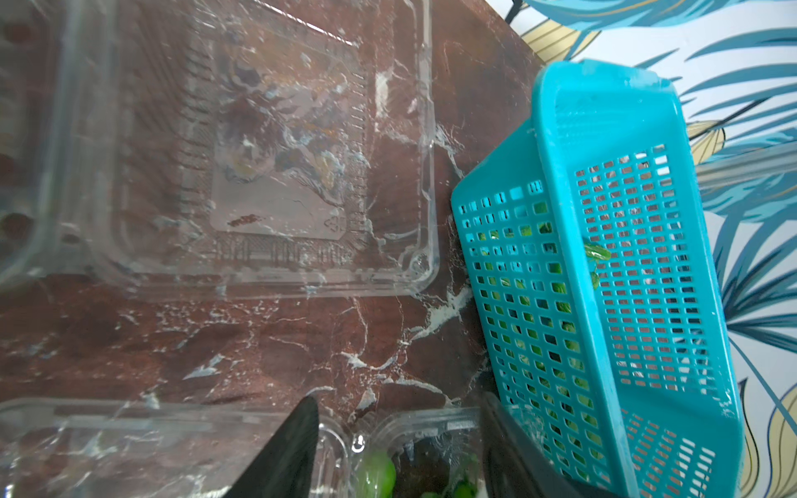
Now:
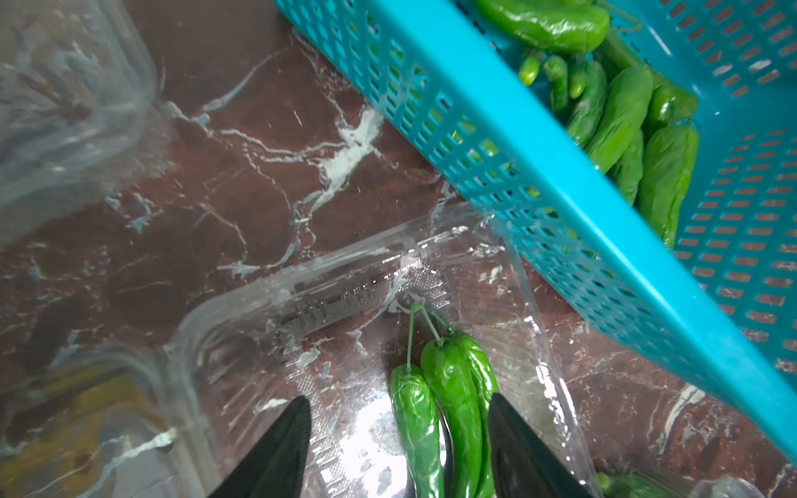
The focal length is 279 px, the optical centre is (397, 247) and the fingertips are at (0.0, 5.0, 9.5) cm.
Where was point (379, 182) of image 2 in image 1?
[454, 339]
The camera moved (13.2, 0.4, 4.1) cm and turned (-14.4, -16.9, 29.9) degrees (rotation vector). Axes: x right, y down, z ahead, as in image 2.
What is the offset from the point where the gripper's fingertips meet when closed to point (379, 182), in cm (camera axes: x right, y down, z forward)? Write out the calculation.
Match in image 1: (454, 339)
Lens distortion: small
Corrected for the turn = (454, 339) rotated by (14.4, 16.9, -29.9) degrees = (566, 209)
Parallax in x = 566 - 379 = 187 px
Pixels from centre = 566 - 397 = 169 px
Depth = (focal length × move right - pixels from centre × move ahead) / parallax = (279 × 13.2 - 169 × 4.1) / 187 = (3682.8 - 692.9) / 187 = 2989.9 / 187 = 16.0 cm
Right of the camera ≈ -1.0 cm
Down from the camera ≈ -3.5 cm
From the fingertips = (right, down, depth) - fingertips = (-1.0, -3.5, 16.0) - (0.0, 5.0, 9.5) = (-1.0, -8.5, 6.5) cm
Would closing now pinch that exact spot? no
